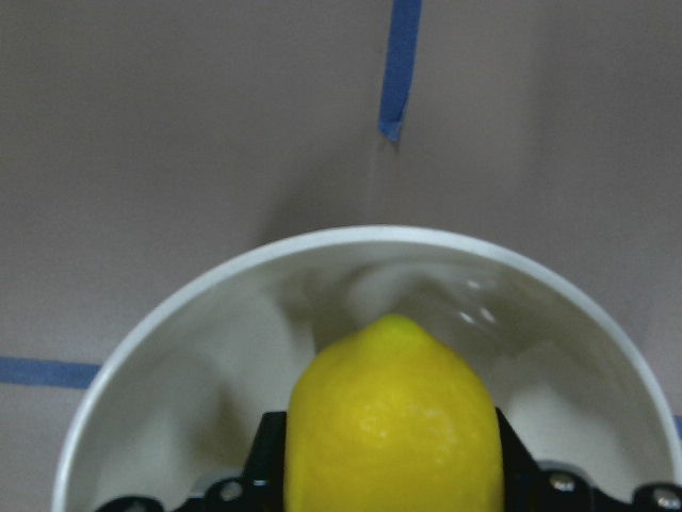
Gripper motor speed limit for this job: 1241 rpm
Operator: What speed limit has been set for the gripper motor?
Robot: The gripper motor speed limit is set to 1241 rpm.
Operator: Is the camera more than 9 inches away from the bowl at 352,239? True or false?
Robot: false
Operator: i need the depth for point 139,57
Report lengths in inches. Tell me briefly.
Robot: Point 139,57 sits 7 inches from the camera.
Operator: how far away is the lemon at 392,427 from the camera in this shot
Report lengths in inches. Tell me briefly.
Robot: In this image, the depth of the lemon at 392,427 is roughly 5 inches.
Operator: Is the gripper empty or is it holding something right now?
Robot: The gripper is holding something between its fingers.
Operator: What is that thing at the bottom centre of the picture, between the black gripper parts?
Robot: a yellow lemon
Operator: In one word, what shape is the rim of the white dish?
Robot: Round
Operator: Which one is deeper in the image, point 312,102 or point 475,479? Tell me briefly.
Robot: Of point 475,479 and point 312,102, the one sitting further away is point 312,102.
